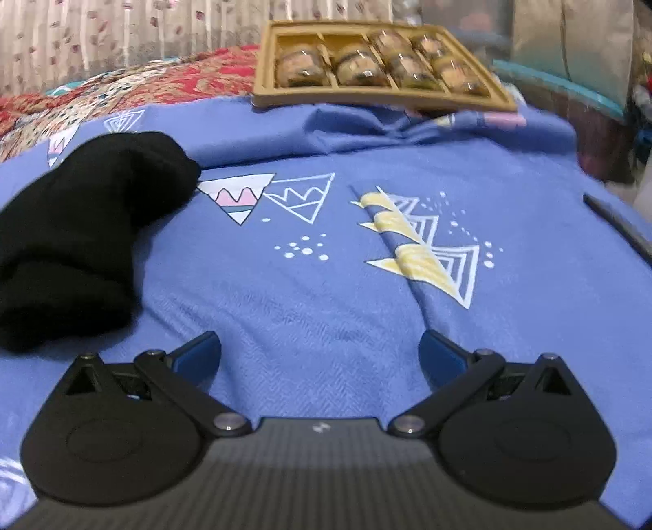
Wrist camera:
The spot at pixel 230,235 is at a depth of 22.9 centimeters.
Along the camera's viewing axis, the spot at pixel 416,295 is 17.0 centimeters out.
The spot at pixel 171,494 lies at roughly 3.4 centimeters from the camera.
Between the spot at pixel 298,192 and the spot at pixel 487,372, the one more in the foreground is the spot at pixel 487,372.
